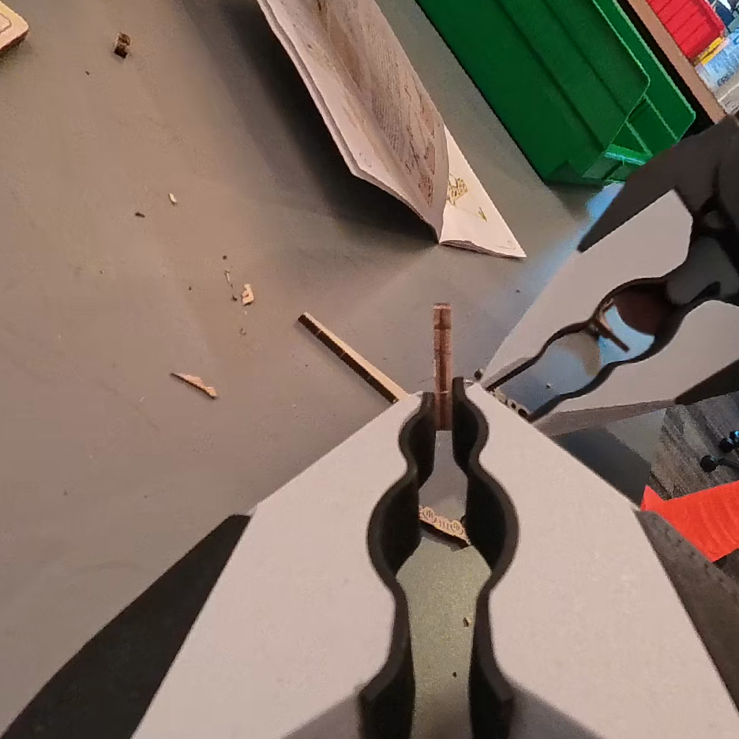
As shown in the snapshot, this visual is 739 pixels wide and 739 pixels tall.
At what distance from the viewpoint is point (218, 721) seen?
2.52 inches

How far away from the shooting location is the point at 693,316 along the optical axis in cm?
22.7

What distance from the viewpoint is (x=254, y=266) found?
23.0 cm

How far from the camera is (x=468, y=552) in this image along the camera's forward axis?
0.211 m

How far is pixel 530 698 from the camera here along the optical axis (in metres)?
0.062

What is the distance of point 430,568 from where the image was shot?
0.196 meters

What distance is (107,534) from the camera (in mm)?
144

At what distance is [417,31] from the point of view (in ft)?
1.695
